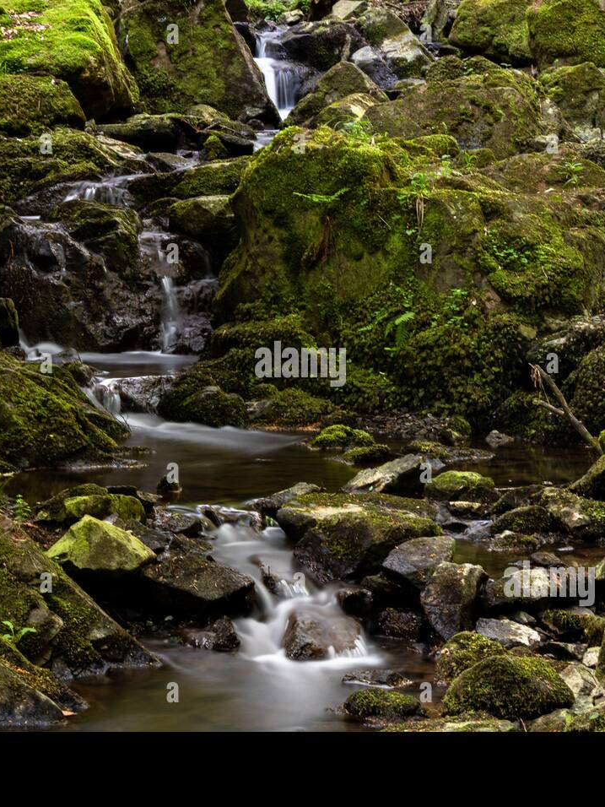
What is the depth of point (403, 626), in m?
6.40
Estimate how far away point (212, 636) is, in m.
6.14
